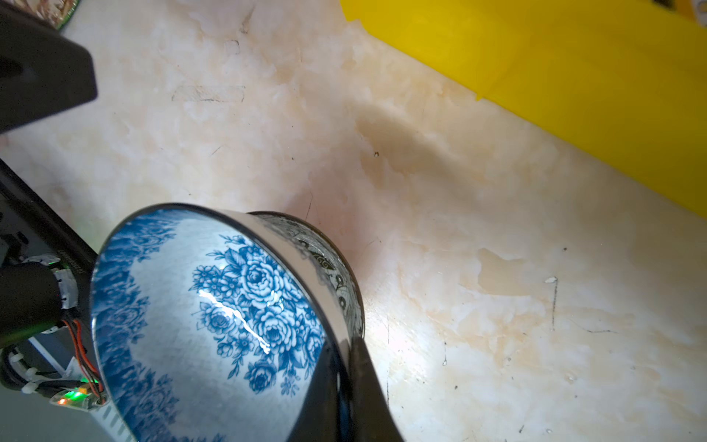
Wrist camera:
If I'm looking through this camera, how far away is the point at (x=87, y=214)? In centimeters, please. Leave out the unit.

24.3

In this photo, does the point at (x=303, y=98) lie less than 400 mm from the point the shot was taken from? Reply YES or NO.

YES

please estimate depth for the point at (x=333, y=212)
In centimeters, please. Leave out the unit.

19.5

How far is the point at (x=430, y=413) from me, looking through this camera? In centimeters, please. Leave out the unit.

19.0

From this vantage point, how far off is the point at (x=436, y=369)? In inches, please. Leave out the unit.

7.4

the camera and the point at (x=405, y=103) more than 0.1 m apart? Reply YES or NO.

YES

